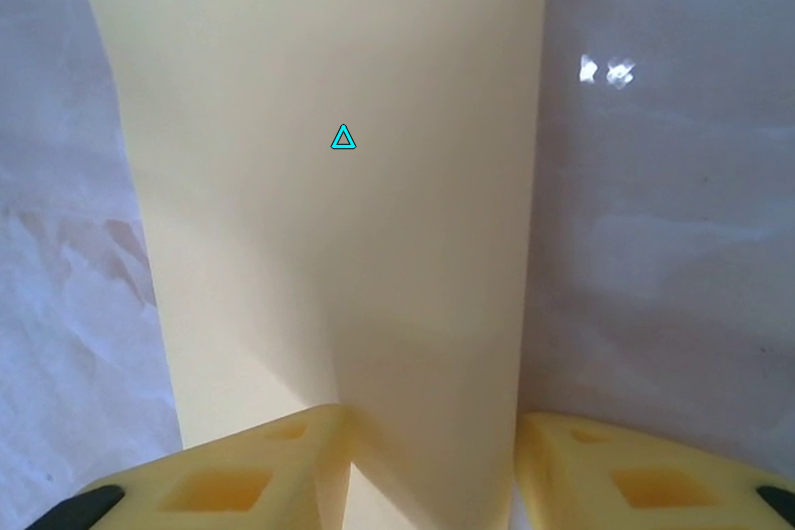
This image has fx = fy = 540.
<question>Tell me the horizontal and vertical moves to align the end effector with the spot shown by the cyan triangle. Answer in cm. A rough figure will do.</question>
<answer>2 cm to the left; 5 cm up</answer>
